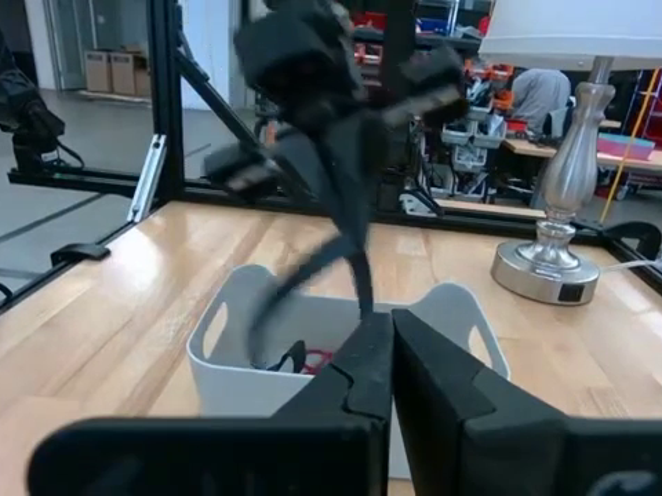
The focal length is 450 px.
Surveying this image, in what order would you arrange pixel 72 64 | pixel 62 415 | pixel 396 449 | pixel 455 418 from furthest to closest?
pixel 72 64 > pixel 62 415 > pixel 396 449 > pixel 455 418

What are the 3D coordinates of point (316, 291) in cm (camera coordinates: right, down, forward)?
(-1.6, 4.9, 50.0)

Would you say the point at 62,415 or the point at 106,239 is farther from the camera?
the point at 106,239

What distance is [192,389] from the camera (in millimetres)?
342

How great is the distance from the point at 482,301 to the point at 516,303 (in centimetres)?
4.1

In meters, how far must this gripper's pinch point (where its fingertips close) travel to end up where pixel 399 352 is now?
0.023

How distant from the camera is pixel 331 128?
0.902 feet

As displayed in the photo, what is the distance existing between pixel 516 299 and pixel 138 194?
1.783 feet

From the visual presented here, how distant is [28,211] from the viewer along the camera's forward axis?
2812mm

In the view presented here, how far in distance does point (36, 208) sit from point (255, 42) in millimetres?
3204

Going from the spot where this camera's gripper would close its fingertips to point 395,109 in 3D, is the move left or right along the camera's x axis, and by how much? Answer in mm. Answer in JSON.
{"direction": "right", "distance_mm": 27}

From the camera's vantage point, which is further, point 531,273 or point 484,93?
point 484,93

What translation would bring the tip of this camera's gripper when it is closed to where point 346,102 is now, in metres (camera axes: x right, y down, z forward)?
(-0.004, -0.108, 0.165)

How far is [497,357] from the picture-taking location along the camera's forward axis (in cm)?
28.2

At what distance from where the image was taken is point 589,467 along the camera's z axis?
33mm

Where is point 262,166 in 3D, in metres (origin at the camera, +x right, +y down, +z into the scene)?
(-0.046, -0.056, 0.305)

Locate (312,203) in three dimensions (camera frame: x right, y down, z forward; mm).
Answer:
(-29, -72, 723)

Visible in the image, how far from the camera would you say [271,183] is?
0.318m

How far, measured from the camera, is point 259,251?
584mm

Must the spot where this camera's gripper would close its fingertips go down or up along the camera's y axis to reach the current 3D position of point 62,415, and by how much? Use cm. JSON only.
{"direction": "down", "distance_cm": 9.6}

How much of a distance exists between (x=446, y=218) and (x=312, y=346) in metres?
0.411

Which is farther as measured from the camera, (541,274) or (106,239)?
(106,239)

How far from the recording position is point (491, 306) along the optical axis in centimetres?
50.1

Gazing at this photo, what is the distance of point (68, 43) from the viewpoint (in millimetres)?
4745

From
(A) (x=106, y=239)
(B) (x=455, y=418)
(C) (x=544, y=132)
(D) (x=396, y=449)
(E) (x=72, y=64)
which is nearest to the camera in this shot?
(B) (x=455, y=418)

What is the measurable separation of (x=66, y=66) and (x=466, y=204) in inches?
211.23

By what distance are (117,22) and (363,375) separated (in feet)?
18.663
